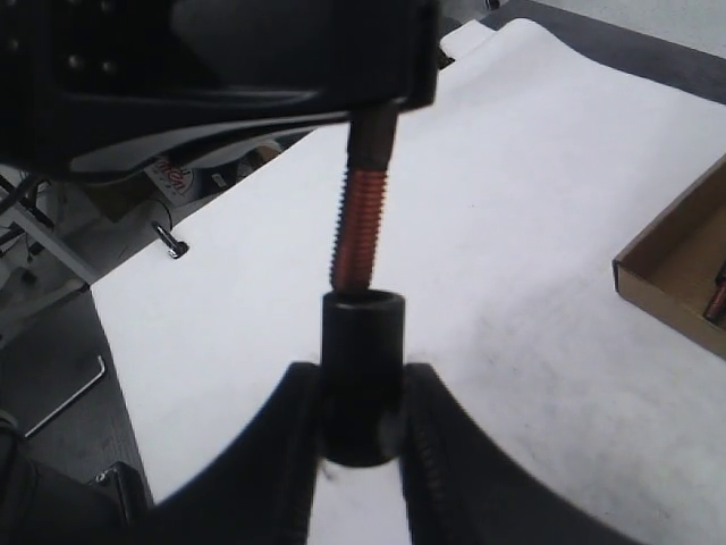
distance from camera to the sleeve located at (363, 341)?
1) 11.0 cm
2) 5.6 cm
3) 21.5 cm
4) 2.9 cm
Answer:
1
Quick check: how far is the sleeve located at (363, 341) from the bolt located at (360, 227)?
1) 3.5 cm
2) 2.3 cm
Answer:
2
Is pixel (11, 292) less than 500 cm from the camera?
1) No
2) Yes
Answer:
2
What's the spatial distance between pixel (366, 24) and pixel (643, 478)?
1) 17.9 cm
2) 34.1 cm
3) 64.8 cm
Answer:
2
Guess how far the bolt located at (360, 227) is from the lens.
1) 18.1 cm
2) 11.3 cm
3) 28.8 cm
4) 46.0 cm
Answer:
2
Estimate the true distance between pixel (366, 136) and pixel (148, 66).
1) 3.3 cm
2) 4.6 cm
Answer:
2
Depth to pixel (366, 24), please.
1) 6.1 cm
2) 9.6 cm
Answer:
2
